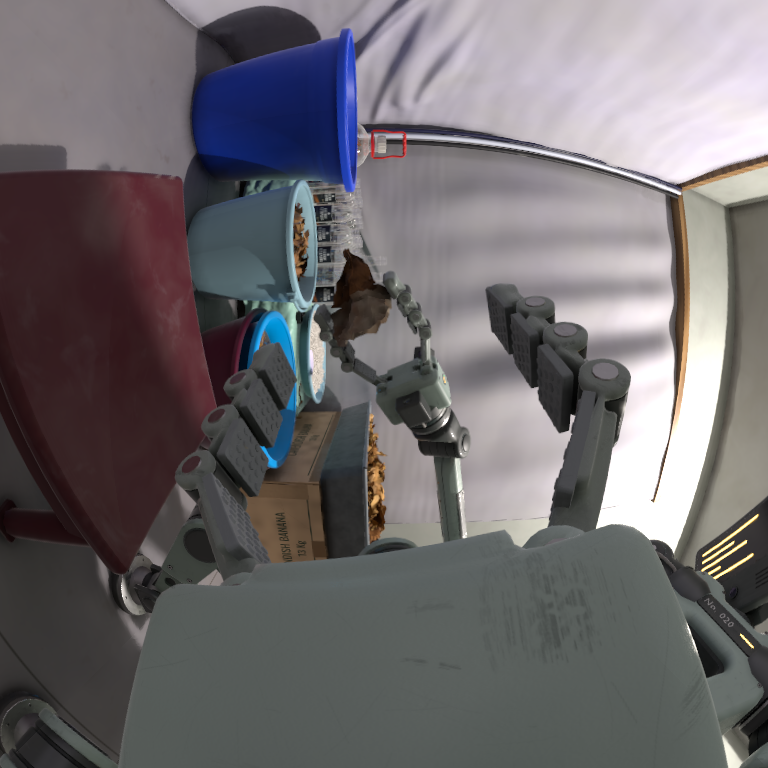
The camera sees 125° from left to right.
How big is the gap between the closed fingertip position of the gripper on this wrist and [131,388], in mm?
191

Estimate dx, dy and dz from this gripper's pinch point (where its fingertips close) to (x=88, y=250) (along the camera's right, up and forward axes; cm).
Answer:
(-18.1, 6.5, 0.1)

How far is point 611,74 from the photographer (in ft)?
1.737

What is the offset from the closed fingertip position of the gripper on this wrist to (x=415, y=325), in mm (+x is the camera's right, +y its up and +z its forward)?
(33, 46, 223)

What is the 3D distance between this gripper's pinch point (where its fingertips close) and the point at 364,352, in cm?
109.4

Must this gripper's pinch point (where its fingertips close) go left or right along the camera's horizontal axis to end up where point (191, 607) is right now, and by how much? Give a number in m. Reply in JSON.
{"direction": "left", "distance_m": 0.032}

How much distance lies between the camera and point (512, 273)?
3.954ft

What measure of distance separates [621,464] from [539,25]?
5.416ft

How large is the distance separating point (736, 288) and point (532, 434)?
171.0 cm

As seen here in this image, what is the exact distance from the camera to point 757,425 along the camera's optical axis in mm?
1166

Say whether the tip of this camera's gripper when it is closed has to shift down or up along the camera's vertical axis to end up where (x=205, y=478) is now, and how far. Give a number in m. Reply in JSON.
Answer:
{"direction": "down", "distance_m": 0.044}

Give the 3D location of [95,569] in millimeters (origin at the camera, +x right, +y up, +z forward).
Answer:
(-359, -231, 288)

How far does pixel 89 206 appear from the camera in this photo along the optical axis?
0.464 feet

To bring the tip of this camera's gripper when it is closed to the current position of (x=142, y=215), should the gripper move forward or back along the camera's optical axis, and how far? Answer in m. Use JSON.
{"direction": "forward", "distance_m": 0.050}

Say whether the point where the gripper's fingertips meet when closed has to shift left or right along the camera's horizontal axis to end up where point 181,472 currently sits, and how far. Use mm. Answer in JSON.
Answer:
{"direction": "left", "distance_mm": 64}

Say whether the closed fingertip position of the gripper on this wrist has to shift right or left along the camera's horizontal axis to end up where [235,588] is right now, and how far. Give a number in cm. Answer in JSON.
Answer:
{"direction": "left", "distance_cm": 2.5}

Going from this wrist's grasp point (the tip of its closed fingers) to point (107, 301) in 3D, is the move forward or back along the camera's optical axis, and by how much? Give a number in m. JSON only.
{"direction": "forward", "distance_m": 0.026}

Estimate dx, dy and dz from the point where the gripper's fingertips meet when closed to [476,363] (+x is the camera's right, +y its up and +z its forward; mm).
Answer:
(340, 59, 1111)

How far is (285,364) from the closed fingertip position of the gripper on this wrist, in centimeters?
4.8

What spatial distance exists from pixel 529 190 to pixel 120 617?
5.339 ft
